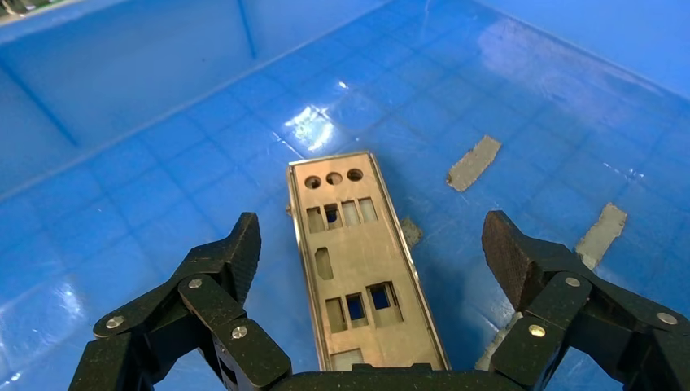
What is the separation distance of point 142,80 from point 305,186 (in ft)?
0.389

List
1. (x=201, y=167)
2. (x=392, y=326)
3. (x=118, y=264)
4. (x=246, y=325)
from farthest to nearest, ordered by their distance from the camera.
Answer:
(x=201, y=167) → (x=118, y=264) → (x=392, y=326) → (x=246, y=325)

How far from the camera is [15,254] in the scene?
17.3 cm

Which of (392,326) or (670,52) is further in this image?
(670,52)

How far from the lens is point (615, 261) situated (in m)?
0.168

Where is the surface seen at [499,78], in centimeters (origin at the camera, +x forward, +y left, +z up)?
(24.3, -10.6, 8.4)

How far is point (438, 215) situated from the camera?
183 mm

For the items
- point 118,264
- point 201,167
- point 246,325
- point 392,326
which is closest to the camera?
point 246,325

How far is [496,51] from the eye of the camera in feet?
0.848

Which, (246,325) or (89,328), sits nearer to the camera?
(246,325)

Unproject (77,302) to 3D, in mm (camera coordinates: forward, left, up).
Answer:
(159, 121, -46)

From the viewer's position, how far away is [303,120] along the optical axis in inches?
8.70

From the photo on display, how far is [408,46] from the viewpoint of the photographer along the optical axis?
10.33 inches

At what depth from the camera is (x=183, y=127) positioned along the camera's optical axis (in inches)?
8.62

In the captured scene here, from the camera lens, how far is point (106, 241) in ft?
0.577

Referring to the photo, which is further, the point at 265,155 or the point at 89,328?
the point at 265,155

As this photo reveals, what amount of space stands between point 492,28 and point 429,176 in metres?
0.160

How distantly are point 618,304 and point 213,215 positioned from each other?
17.0 cm

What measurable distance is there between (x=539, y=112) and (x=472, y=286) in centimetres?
13.2

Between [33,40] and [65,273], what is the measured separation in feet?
0.355

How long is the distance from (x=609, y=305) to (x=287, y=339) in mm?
116

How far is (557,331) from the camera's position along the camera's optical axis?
0.083 metres

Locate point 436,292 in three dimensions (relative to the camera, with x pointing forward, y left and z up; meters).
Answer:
(0.161, -0.041, -0.042)
